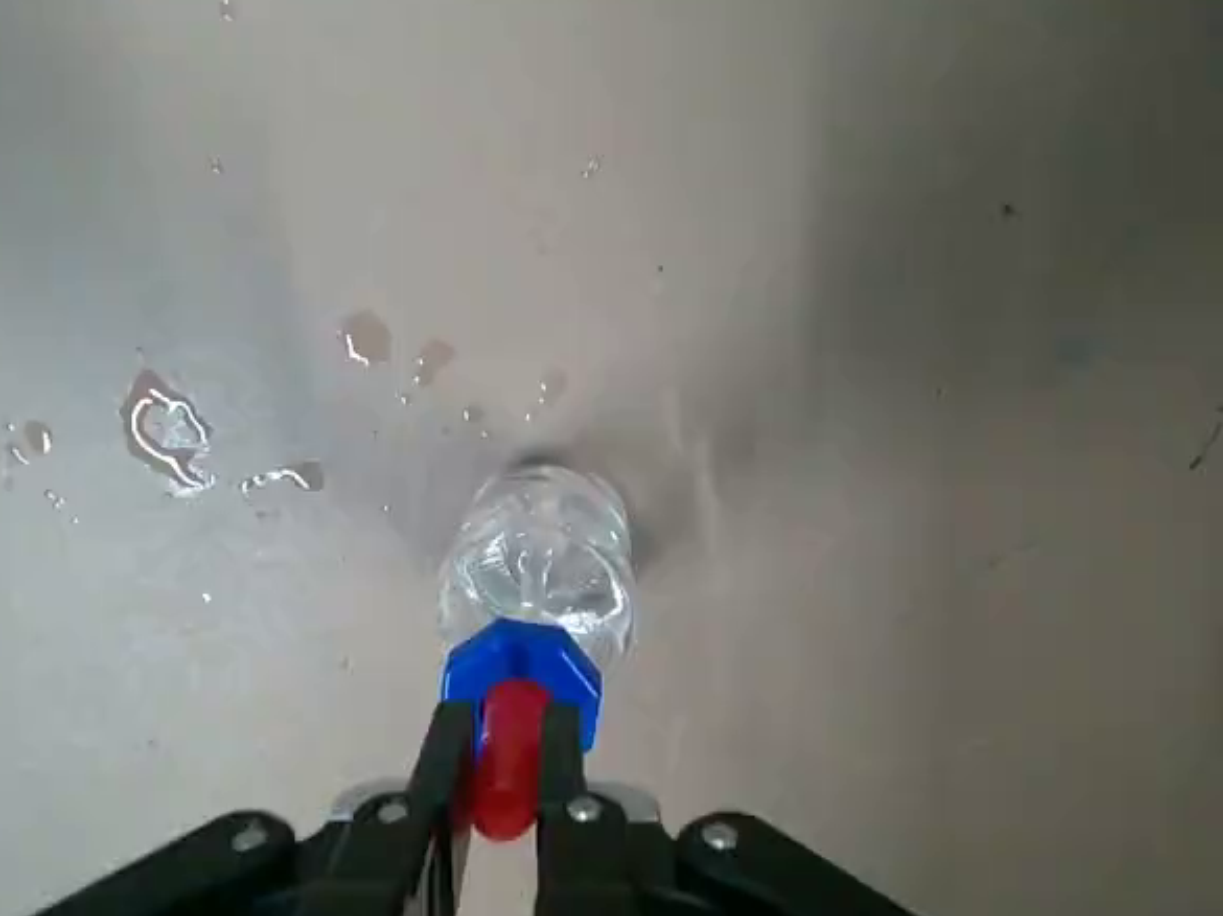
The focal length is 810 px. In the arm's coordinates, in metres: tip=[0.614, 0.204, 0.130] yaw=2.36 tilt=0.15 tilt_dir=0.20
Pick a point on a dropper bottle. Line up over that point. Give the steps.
Dropper bottle: pixel (540, 561)
Spot straight below the gripper: (512, 743)
Error right in the image ≈ -0.002 m
Error up in the image ≈ 0.012 m
Image right, in the arm's axes = (cos(yaw), sin(yaw)) = (cos(2.36), sin(2.36)) = (-0.710, 0.704)
Image up, in the arm's axes = (-sin(yaw), cos(yaw)) = (-0.704, -0.710)
Move = error right × image right + error up × image up = -0.002 × (-0.710, 0.704) + 0.012 × (-0.704, -0.710) = (-0.007, -0.010) m
Target = tip + move = (0.614, 0.204) + (-0.007, -0.010) = (0.607, 0.194) m
Distance to move = √((-0.007)² + (-0.010)²) = 0.012 m
Lined up already (within 0.02 m)? 0.012 < 0.02, so yes
